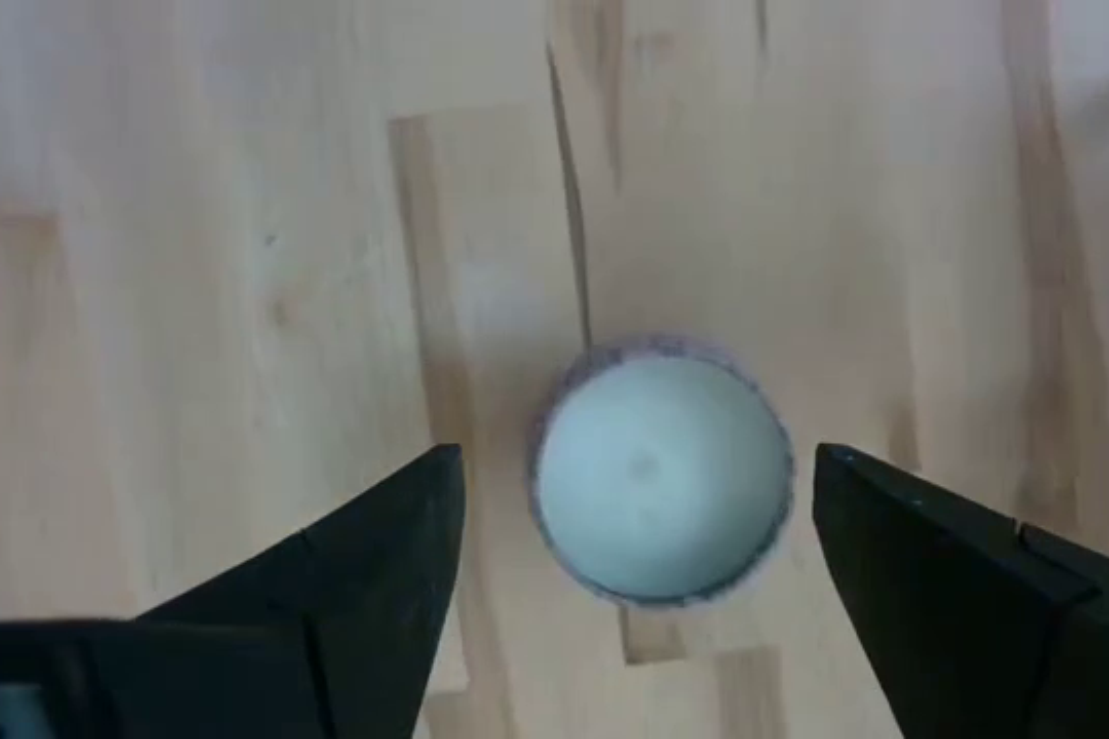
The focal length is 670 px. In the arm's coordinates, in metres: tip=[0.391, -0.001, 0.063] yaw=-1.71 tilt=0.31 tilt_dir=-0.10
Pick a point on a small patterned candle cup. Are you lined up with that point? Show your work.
Small patterned candle cup: at (662, 475)
Spot straight below the gripper: (640, 438)
Offset right in the picture ≈ 0.005 m
Offset up in the picture ≈ -0.009 m
Picture right, in the arm's axes = (cos(yaw), sin(yaw)) = (cos(-1.71), sin(-1.71)) = (-0.139, -0.990)
Picture up, in the arm's axes = (-sin(yaw), cos(yaw)) = (0.990, -0.139)
Move = offset right × picture right + offset up × picture up = 0.005 × (-0.139, -0.990) + (-0.009) × (0.990, -0.139) = (-0.010, -0.004) m
Goal = tip + move = (0.391, -0.001) + (-0.010, -0.004) = (0.381, -0.005) m
Length of the move = √((-0.010)² + (-0.004)²) = 0.011 m
Lined up (within 0.02 m)? 0.011 < 0.02, so yes
